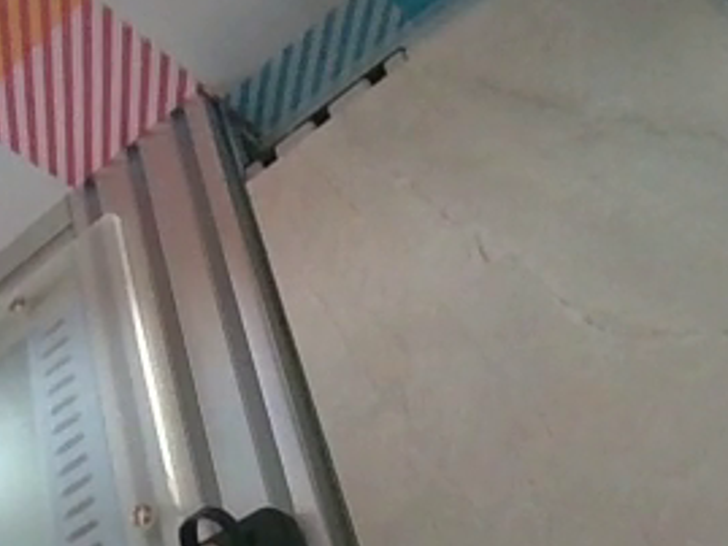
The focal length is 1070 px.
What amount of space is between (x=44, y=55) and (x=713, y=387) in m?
0.306

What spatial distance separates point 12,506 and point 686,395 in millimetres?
295

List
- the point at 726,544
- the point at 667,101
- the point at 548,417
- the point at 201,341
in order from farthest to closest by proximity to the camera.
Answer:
the point at 201,341 > the point at 667,101 > the point at 548,417 > the point at 726,544

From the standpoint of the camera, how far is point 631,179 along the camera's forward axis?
0.362 metres

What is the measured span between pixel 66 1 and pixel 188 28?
2.20 inches

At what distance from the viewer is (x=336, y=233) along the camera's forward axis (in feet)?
1.385

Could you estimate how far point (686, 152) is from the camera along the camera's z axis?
35.5cm

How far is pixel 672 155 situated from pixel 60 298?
0.282 m

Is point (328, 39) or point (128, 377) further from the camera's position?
point (328, 39)

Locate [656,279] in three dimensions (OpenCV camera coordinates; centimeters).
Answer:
(8.7, 0.3, 34.2)

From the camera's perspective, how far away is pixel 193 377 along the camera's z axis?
0.433 meters

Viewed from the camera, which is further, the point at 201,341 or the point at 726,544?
the point at 201,341

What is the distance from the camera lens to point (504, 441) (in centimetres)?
34.4

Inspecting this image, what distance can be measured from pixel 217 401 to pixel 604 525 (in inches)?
6.48

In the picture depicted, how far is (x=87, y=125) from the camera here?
1.643 feet

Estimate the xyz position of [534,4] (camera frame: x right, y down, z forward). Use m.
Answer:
(0.059, -0.096, 0.415)

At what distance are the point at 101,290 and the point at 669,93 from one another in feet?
0.833

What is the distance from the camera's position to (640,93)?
1.228 feet

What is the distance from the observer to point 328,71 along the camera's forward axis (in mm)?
519

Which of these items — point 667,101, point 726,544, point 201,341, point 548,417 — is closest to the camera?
point 726,544

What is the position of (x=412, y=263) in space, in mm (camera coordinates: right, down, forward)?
(16, -3, 396)

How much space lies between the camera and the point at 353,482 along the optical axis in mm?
368

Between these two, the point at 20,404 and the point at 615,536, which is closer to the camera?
the point at 615,536
